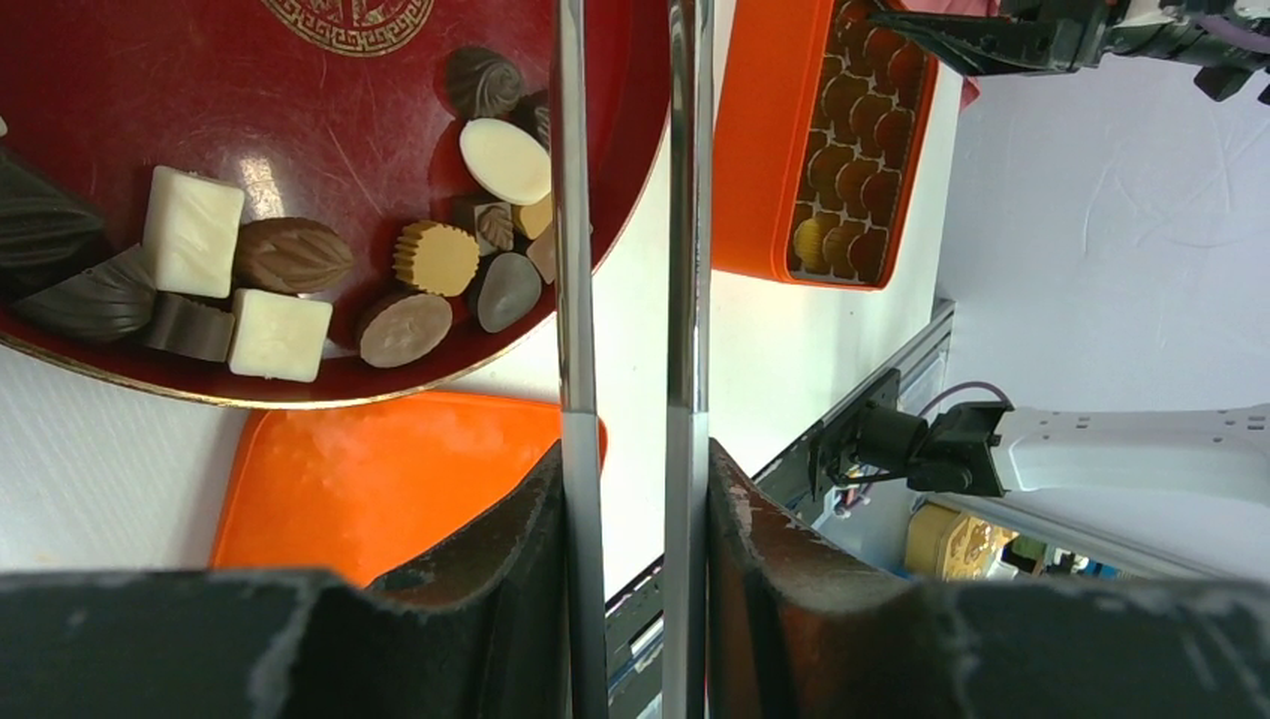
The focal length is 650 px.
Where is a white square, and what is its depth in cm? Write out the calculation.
Location: (279, 322)
Edge pixels: (274, 377), (284, 295)
Span in pixels = √((284 − 274)² + (377 − 295)²) = 83 px
Actual span ≈ 2.7 cm
Distance from the camera = focal length × actual span ÷ span in pixels = 650 × 2.7 ÷ 83 = 21.1 cm
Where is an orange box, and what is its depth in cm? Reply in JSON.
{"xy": [778, 232], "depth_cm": 36.3}
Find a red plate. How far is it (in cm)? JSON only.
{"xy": [276, 96], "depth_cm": 20.2}
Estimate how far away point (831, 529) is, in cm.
70.4
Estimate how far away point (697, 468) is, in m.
0.108
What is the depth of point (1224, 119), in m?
0.638
